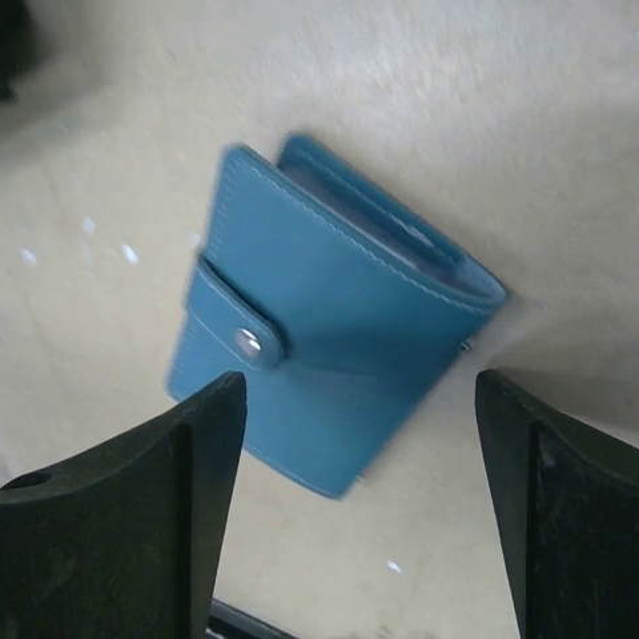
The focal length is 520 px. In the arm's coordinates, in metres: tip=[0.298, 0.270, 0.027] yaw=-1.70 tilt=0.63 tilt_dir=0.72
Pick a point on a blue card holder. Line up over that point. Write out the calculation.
Blue card holder: pixel (326, 293)
Going straight down, the gripper lands at: (361, 381)
Gap right in the picture ≈ -0.008 m
Gap up in the picture ≈ 0.027 m
Picture right, in the arm's axes = (cos(yaw), sin(yaw)) = (cos(-1.70), sin(-1.70)) = (-0.129, -0.992)
Picture up, in the arm's axes = (-sin(yaw), cos(yaw)) = (0.992, -0.129)
Move = gap right × picture right + gap up × picture up = -0.008 × (-0.129, -0.992) + 0.027 × (0.992, -0.129) = (0.028, 0.004) m
Goal = tip + move = (0.298, 0.270) + (0.028, 0.004) = (0.326, 0.274) m
Length of the move = √(0.028² + 0.004²) = 0.028 m
Lined up before moving (within 0.02 m)? 0.028 ≥ 0.02, so no
